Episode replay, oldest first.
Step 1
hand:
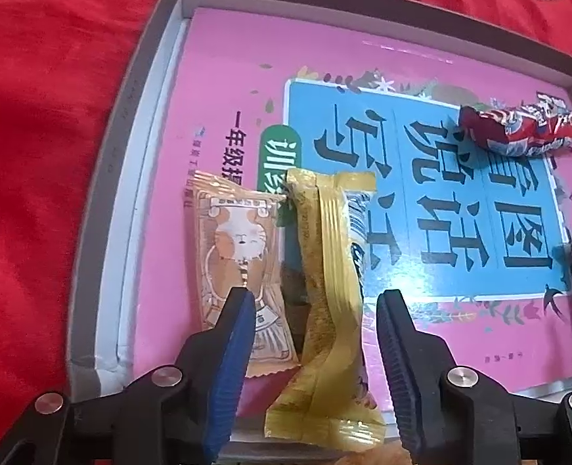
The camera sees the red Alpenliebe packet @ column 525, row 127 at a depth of nineteen centimetres.
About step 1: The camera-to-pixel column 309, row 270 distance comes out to fifteen centimetres.
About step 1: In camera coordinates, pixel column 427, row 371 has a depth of eight centimetres.
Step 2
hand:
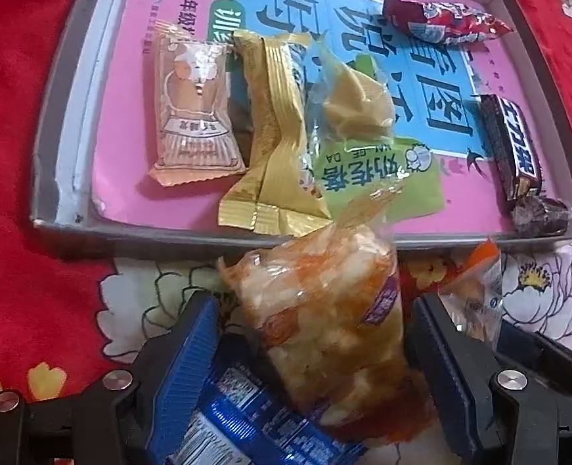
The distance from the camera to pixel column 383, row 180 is eighteen centimetres.
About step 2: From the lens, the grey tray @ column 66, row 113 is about fourteen centimetres away.
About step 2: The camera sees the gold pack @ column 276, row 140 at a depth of fifteen centimetres.
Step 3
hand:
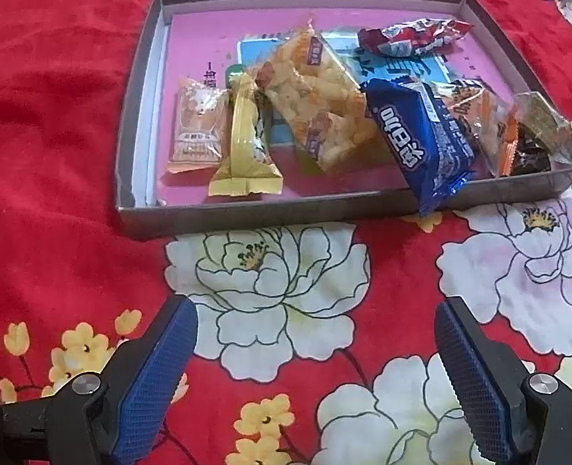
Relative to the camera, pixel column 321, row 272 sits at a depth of twenty-two centimetres.
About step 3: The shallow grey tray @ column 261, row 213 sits twenty-one centimetres from the camera.
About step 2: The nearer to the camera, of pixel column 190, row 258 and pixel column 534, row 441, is pixel column 534, row 441.
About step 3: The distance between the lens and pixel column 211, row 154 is twenty-three centimetres.
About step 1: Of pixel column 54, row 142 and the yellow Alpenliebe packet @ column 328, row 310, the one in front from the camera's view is the yellow Alpenliebe packet @ column 328, row 310.
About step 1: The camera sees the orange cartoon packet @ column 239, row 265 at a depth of fifteen centimetres.
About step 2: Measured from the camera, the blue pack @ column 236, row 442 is thirteen centimetres away.
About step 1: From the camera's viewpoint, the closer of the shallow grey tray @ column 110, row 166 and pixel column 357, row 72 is the shallow grey tray @ column 110, row 166.
